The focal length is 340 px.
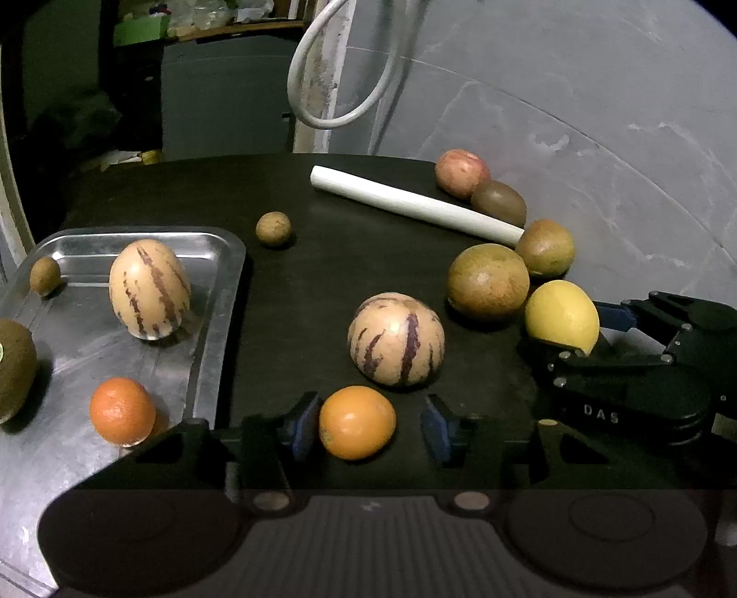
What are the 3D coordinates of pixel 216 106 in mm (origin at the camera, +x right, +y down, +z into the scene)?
(-448, -609, 767)

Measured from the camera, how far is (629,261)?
0.774 feet

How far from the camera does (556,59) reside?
240 millimetres

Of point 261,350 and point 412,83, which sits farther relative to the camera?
point 412,83

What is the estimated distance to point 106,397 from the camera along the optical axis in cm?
11.5

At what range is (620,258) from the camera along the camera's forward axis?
0.244 metres

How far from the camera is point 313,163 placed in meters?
0.367

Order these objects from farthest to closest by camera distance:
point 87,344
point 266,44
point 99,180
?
point 266,44 > point 99,180 > point 87,344

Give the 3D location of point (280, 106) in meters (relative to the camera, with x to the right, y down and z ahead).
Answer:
(-0.278, -0.639, 0.857)

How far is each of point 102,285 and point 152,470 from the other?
0.648 feet

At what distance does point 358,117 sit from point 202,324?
0.499 metres

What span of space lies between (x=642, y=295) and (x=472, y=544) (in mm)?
291

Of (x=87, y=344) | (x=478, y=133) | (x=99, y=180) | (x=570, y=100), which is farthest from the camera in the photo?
(x=478, y=133)

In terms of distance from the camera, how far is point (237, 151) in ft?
2.985

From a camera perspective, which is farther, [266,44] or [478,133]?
[266,44]

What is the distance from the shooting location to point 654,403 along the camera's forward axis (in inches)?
4.22

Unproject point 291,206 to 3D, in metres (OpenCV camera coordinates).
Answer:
(-0.074, -0.101, 0.293)

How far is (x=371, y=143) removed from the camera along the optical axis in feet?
2.119

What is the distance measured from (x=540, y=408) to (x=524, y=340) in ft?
0.179

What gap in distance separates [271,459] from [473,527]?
0.052 meters

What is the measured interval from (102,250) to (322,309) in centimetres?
18.9

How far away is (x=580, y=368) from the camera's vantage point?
6.17 inches

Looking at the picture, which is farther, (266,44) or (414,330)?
(266,44)
